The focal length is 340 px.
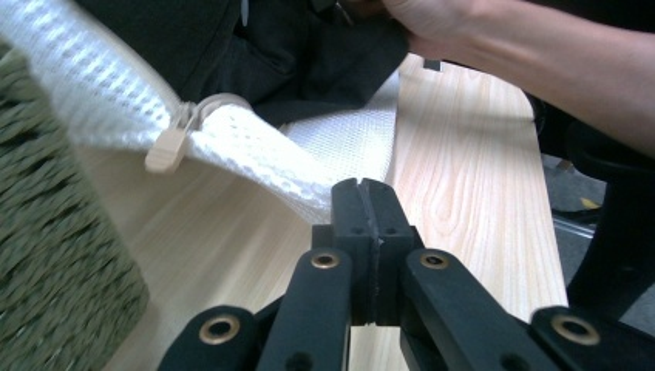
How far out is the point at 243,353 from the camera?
0.172ft

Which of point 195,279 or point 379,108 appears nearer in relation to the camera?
point 195,279

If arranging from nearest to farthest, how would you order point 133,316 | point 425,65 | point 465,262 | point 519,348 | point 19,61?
point 519,348
point 19,61
point 133,316
point 465,262
point 425,65

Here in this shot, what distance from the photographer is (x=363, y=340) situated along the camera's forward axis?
163 mm

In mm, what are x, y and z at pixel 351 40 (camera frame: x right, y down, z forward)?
(17, -105, 243)

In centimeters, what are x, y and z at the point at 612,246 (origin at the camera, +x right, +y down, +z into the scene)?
(28.4, 6.1, 33.1)

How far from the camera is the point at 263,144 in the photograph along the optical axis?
0.470 feet

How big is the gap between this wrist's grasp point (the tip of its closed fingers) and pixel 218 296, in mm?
99

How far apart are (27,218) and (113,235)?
0.108 ft

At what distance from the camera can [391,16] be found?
0.820ft

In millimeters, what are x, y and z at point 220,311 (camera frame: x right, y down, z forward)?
(-19, 23, 61)

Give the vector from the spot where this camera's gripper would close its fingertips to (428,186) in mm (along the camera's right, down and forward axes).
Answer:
(66, -7, 137)

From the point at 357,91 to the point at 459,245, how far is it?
131mm

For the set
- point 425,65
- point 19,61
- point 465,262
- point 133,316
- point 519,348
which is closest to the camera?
point 519,348

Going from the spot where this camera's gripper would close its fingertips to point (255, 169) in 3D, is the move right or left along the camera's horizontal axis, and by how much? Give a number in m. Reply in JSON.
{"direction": "left", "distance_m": 0.038}

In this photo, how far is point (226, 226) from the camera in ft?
0.673

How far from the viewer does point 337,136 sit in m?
0.243

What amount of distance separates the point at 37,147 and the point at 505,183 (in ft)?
0.918

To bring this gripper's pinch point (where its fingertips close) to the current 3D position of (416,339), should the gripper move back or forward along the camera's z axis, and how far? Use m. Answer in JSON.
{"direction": "back", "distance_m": 0.039}

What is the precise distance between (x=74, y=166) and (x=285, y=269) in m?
0.115

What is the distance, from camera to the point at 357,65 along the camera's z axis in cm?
24.8

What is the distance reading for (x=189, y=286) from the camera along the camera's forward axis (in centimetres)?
17.3

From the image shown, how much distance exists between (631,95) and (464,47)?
0.406 ft

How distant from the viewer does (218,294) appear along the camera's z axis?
17.1cm

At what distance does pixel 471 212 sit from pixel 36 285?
0.233 m

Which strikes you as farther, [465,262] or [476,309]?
[465,262]

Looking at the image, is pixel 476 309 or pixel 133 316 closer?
pixel 476 309
